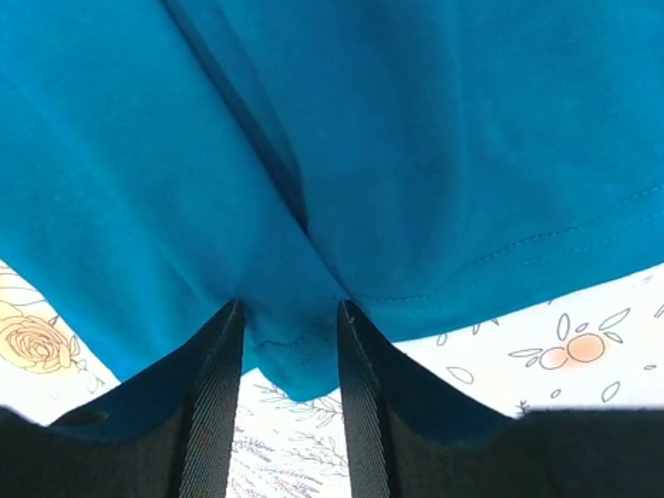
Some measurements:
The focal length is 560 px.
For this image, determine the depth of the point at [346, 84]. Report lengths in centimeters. About 12.5cm.
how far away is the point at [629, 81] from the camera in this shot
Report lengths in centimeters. About 12.7cm.
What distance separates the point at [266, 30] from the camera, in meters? About 0.117m.
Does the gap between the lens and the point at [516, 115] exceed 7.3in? Nope.
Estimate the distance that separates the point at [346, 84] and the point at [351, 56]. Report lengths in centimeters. About 0.6cm.
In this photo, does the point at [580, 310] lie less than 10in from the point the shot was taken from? Yep.
